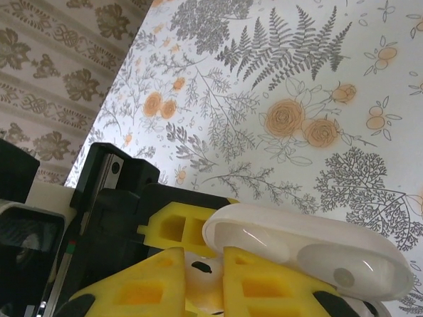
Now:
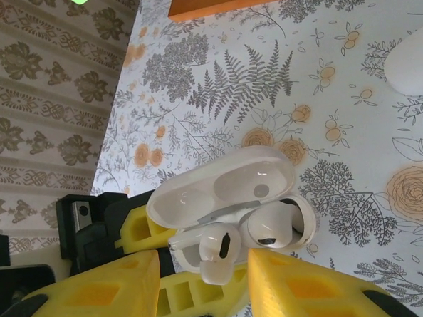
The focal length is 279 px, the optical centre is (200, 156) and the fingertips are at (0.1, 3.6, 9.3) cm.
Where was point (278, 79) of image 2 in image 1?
[326, 51]
